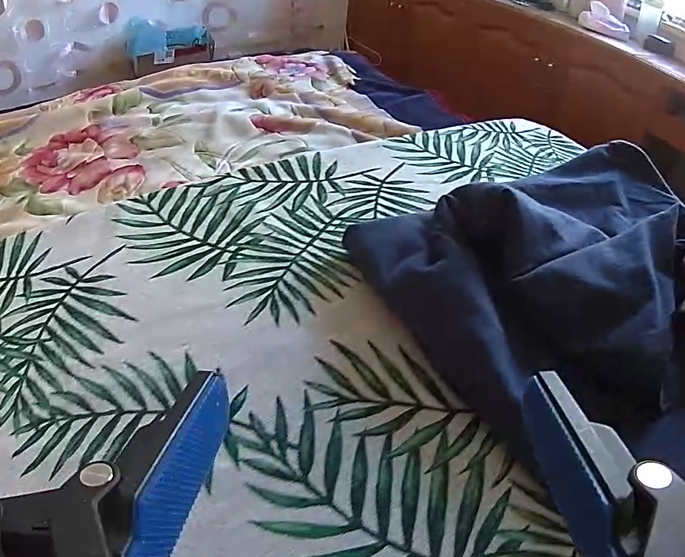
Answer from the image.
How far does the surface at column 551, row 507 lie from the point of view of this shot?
approx. 16.0 cm
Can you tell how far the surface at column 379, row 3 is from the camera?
approx. 178.9 cm
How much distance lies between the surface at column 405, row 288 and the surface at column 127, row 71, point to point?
approx. 185.0 cm
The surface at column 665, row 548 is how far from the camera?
approx. 5.0 cm
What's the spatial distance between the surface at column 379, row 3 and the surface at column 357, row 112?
approx. 113.2 cm
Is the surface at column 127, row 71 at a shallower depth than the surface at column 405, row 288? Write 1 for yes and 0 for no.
0
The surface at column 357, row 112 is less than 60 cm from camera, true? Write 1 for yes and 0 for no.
0
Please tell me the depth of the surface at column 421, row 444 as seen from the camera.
approx. 18.0 cm
